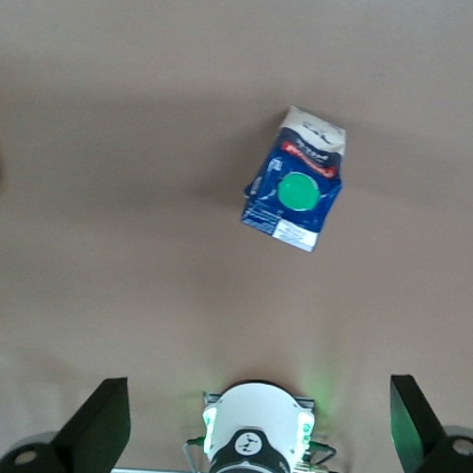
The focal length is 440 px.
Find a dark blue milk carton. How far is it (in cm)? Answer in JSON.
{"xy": [294, 188], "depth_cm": 38.6}
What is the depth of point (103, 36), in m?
0.533
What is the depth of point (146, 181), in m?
0.605
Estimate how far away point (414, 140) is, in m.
0.562
